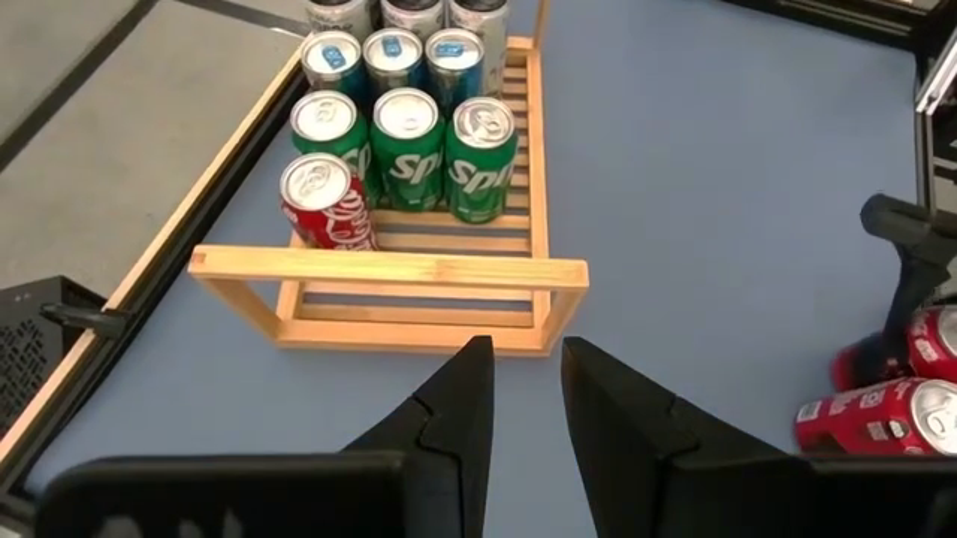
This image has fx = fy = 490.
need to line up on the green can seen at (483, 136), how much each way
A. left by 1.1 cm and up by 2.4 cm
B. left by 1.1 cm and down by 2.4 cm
A. left by 1.1 cm and up by 2.4 cm
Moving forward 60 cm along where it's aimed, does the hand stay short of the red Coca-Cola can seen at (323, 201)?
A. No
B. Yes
A. No
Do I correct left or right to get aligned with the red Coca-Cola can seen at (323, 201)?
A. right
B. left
B. left
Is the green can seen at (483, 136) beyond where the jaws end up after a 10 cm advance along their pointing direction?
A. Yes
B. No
A. Yes
